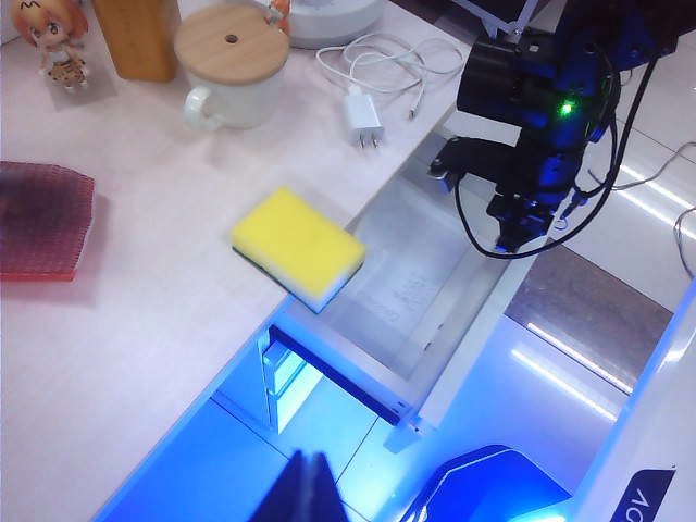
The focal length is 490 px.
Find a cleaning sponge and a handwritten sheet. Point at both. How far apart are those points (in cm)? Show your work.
Cleaning sponge: at (297, 245), depth ≈ 42.9 cm
Handwritten sheet: at (408, 287), depth ≈ 64.9 cm
Gap in the image plane ≈ 12.9 cm
Depth gap = 64.9 - 42.9 = 22.0 cm
Straight-line distance = √(gap in the image plane² + depth gap²) = √(12.9² + 22.0²) = 25.5 cm
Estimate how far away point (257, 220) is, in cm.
43.6
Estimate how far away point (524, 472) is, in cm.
103.9
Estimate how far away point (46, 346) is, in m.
0.392
